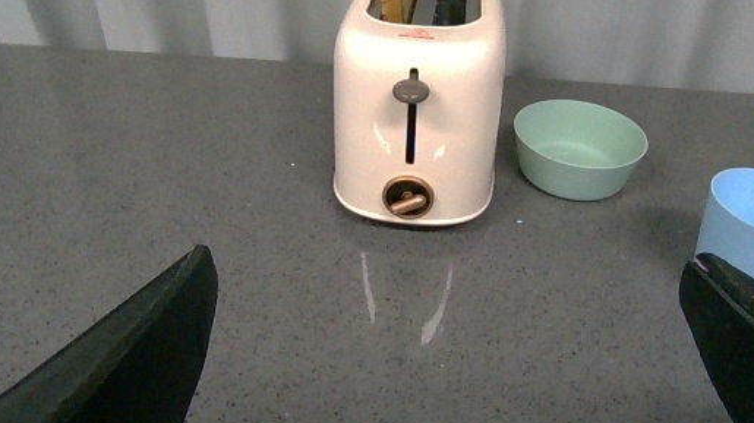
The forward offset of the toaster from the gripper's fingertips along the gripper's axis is 27.6 cm.
